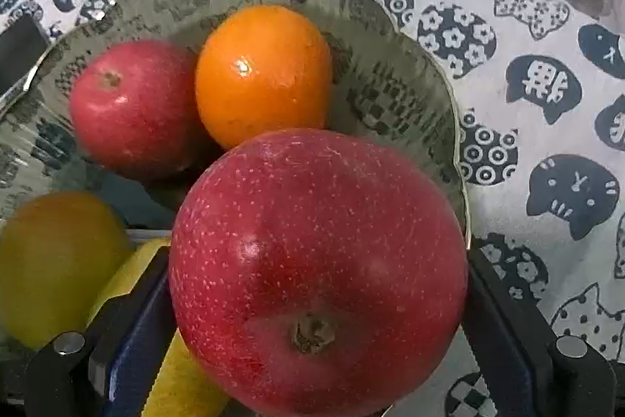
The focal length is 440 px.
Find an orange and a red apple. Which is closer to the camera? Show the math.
Orange: at (264, 75), depth: about 16.7 cm
Red apple: at (320, 257), depth: about 7.4 cm
Depths: 7.4 < 16.7
Closer: red apple
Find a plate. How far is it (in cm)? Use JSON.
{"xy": [391, 98], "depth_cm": 21.4}
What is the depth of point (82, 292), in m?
0.152
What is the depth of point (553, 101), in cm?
18.6
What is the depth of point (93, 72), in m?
0.189
